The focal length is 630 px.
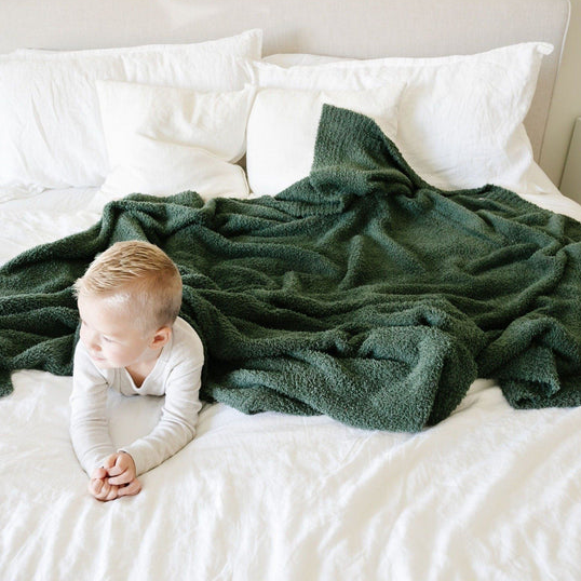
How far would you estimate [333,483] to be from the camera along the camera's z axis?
0.94m

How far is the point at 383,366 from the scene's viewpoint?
3.65 ft

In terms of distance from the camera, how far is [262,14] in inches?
84.3

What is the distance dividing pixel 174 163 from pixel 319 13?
0.78 m

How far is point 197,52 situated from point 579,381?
59.4 inches

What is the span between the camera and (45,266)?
1430mm

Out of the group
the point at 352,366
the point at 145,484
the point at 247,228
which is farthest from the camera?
the point at 247,228

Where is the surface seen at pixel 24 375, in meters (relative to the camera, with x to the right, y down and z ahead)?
(-0.49, 0.15, 1.16)

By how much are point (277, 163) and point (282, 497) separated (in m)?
1.16

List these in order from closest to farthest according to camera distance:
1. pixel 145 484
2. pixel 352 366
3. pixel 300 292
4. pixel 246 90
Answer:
pixel 145 484
pixel 352 366
pixel 300 292
pixel 246 90

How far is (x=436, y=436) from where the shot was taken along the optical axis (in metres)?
1.02

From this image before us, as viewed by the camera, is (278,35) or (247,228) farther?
(278,35)

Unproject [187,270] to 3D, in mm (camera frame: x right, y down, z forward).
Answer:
(-222, -43, 1361)

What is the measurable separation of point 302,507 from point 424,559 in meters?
0.18

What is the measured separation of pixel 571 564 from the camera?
2.67 ft

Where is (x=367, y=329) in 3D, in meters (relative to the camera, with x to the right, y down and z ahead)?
(0.15, 0.08, 1.24)

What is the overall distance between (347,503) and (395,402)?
0.20 m

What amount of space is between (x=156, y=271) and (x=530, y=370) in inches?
26.8

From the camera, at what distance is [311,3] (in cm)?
212

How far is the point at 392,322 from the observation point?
1.22 metres

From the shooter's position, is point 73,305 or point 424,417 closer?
point 424,417

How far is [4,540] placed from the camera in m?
0.84

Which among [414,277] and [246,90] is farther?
[246,90]
